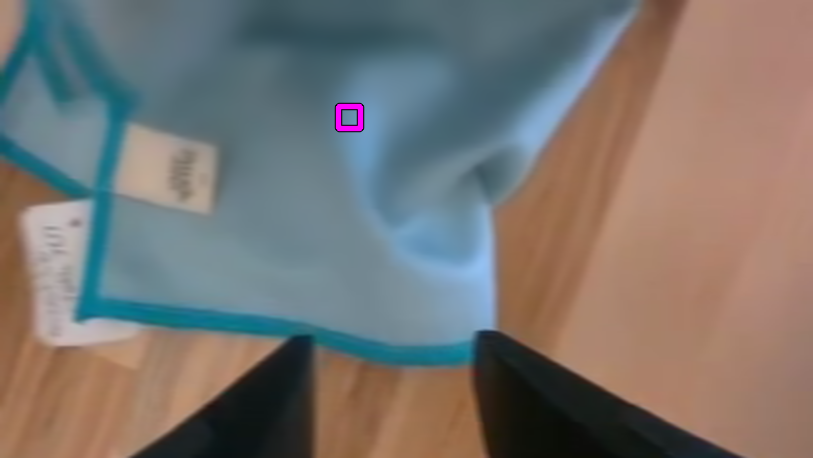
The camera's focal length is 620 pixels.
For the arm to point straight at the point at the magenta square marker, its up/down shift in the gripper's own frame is 2.9 centimeters up.
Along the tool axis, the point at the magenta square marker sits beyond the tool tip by 10.3 centimeters.
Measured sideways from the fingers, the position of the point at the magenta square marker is 0.6 centimeters to the left.
